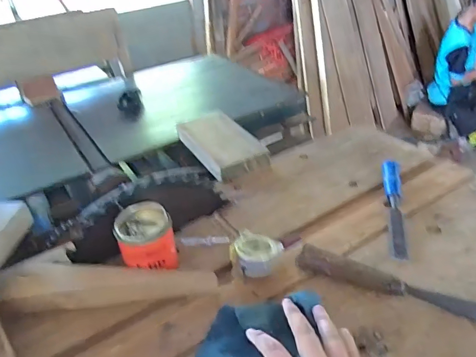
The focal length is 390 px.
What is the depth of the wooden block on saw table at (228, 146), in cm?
80.8
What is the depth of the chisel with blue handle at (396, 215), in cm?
62.5
